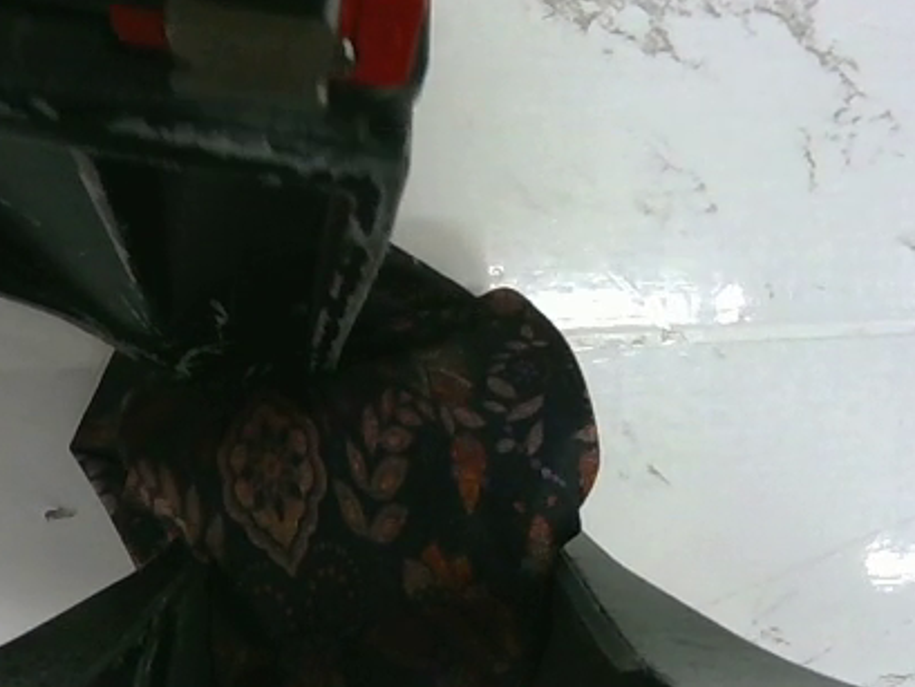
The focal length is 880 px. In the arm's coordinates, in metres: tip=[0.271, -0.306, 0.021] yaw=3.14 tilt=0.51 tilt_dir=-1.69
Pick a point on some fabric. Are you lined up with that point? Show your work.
Fabric: pixel (374, 511)
Where the gripper would land: (382, 511)
Offset right in the picture ≈ -0.002 m
Offset up in the picture ≈ 0.021 m
Picture right, in the arm's axes = (cos(yaw), sin(yaw)) = (cos(3.14), sin(3.14)) = (-1.000, 0.002)
Picture up, in the arm's axes = (-sin(yaw), cos(yaw)) = (-0.002, -1.000)
Move = offset right × picture right + offset up × picture up = -0.002 × (-1.000, 0.002) + 0.021 × (-0.002, -1.000) = (0.002, -0.021) m
Goal = tip + move = (0.271, -0.306) + (0.002, -0.021) = (0.273, -0.327) m
Distance to move = √(0.002² + (-0.021)²) = 0.021 m
Lined up (within 0.02 m)? 0.021 ≥ 0.02, so no
